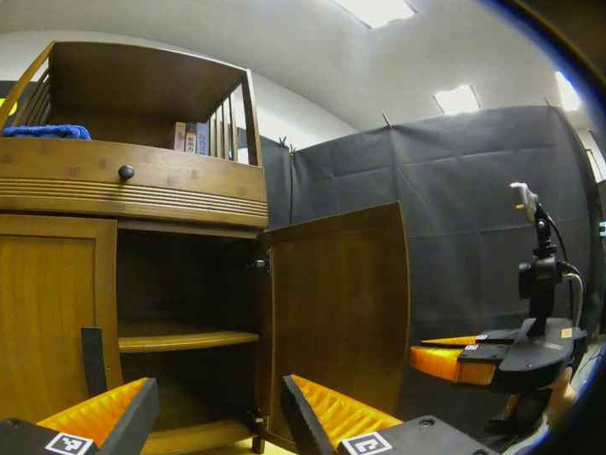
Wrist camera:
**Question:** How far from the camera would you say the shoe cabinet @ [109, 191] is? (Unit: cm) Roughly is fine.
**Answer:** 35 centimeters

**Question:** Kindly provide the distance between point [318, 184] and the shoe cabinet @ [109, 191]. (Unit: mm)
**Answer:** 1277 millimeters

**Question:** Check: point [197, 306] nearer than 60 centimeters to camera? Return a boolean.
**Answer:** False

